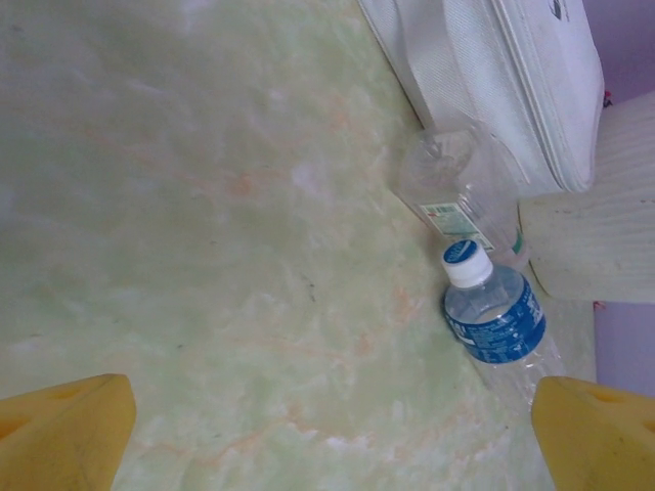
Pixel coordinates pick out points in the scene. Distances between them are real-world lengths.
[request] Measure how far point (x=315, y=206) and point (x=309, y=404) are from each other. Reply in plain English.
[reply] The actual distance between point (x=315, y=206) and point (x=309, y=404) is close to 10.9 cm.
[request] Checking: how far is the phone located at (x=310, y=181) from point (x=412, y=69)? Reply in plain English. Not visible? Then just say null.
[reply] null
[request] Does point (x=582, y=371) appear closer to the camera than point (x=357, y=375) in this picture? Reply YES or NO.
[reply] NO.
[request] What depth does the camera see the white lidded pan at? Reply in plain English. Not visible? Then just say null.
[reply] null
[request] Can you measure the flat white case located at (x=501, y=82) to point (x=444, y=42)? Reply in plain English. Not visible? Then just say null.
[reply] Straight-line distance, the flat white case located at (x=501, y=82) to point (x=444, y=42): 4.8 cm.
